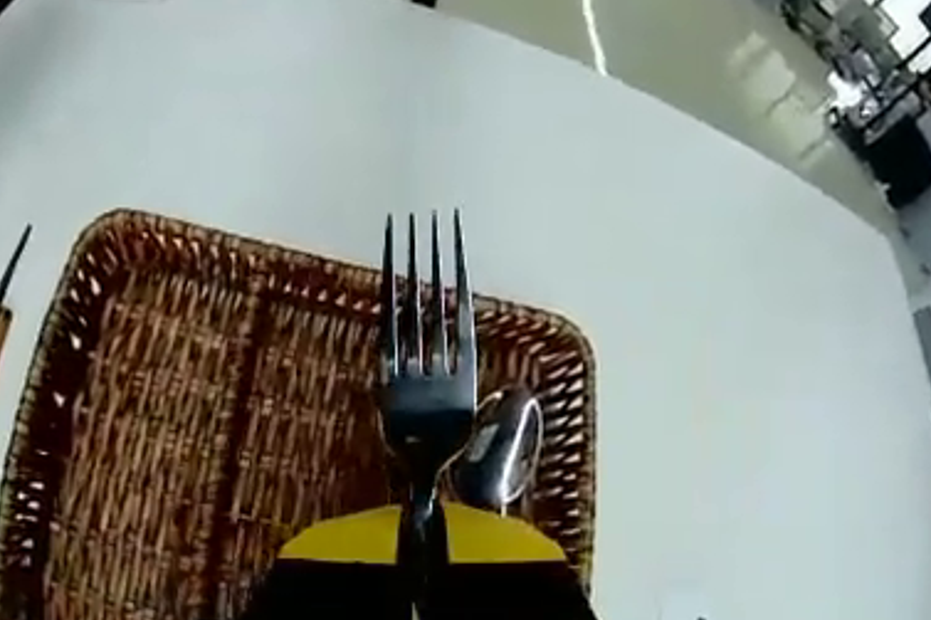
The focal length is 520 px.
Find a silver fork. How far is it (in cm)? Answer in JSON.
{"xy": [425, 379], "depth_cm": 13.3}
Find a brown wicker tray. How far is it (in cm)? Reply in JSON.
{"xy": [196, 416], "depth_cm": 22.7}
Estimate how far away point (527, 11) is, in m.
2.12
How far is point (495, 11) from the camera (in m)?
2.04
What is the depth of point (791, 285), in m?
0.43
